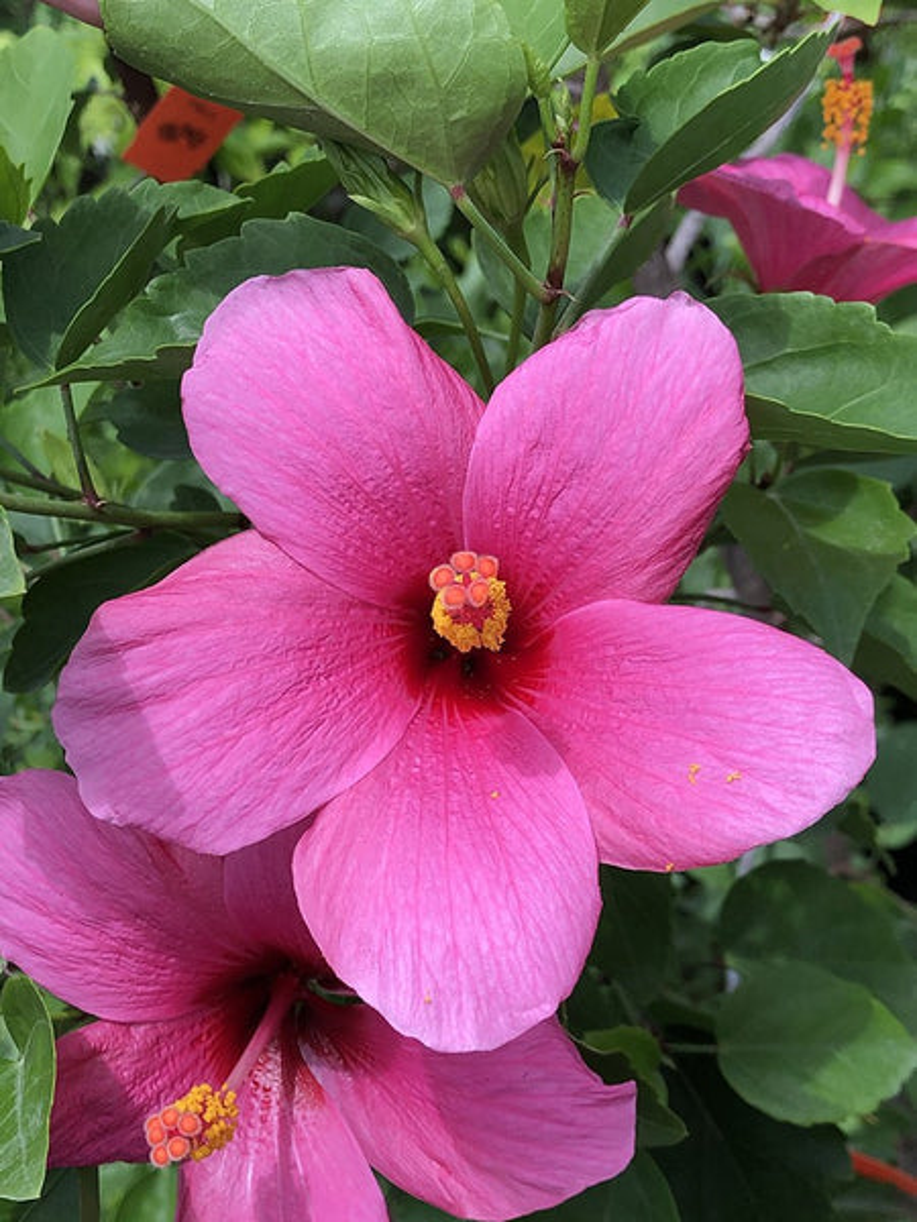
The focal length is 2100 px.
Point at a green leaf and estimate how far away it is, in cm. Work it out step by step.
Pixel: (206, 286)
Opposite edges: (47, 379), (357, 237)
Span in the image = sqrt((357 - 47)^2 + (379 - 237)^2) = 341 px
True span: about 6.4 cm
Depth = focal length * true span / span in the image = 2100 * 6.4 / 341 = 39.4 cm
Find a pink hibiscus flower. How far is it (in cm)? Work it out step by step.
Pixel: (404, 654)
Opposite edges: (190, 379), (679, 868)
Span in the image = sqrt((679 - 190)^2 + (868 - 379)^2) = 692 px
True span: about 11.6 cm
Depth = focal length * true span / span in the image = 2100 * 11.6 / 692 = 35.2 cm
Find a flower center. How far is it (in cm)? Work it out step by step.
Pixel: (212, 1104)
Opposite edges: (159, 1165), (298, 980)
Span in the image = sqrt((298 - 159)^2 + (1165 - 980)^2) = 231 px
True span: about 4.1 cm
Depth = focal length * true span / span in the image = 2100 * 4.1 / 231 = 37.3 cm
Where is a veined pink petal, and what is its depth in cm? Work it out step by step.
Pixel: (231, 699)
Opposite edges: (68, 748), (406, 642)
Span in the image = sqrt((406 - 68)^2 + (748 - 642)^2) = 354 px
True span: about 5.9 cm
Depth = focal length * true span / span in the image = 2100 * 5.9 / 354 = 35.0 cm
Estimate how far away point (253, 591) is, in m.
0.359
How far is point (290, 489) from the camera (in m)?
0.356
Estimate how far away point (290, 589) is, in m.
0.363
